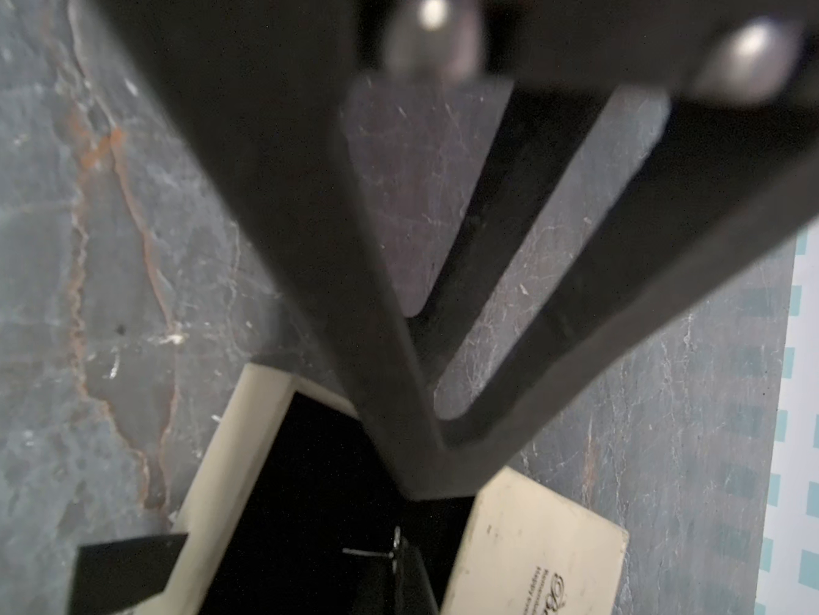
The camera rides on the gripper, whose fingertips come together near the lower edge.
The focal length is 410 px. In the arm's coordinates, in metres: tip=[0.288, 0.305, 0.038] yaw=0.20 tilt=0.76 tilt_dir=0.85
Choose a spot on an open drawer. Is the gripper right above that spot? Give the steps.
Open drawer: pixel (215, 484)
Where the gripper would land: (332, 544)
Gap right in the image ≈ -0.035 m
Gap up in the image ≈ 0.025 m
Image right, in the arm's axes = (cos(yaw), sin(yaw)) = (cos(0.20), sin(0.20)) = (0.980, 0.199)
Image up, in the arm's axes = (-sin(yaw), cos(yaw)) = (-0.199, 0.980)
Move = gap right × image right + gap up × image up = -0.035 × (0.980, 0.199) + 0.025 × (-0.199, 0.980) = (-0.039, 0.018) m
Goal = tip + move = (0.288, 0.305) + (-0.039, 0.018) = (0.249, 0.323) m
Length of the move = √((-0.039)² + 0.018²) = 0.043 m
Lined up (within 0.02 m)? 0.043 ≥ 0.02, so no
